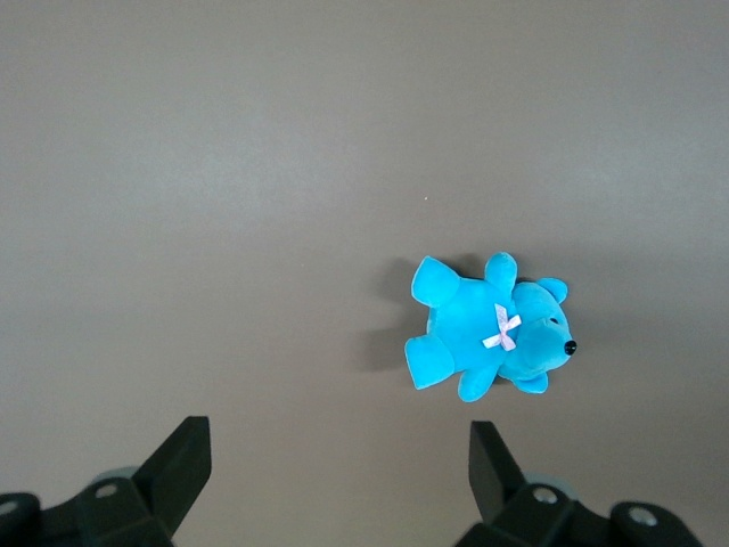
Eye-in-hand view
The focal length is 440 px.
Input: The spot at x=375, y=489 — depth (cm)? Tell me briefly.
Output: In camera coordinates, the spot at x=375, y=489 has a depth of 58.7 centimeters.
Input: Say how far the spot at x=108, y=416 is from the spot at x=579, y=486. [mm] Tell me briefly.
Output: Measured in 3D, the distance from the spot at x=108, y=416 to the spot at x=579, y=486 is 639 millimeters.
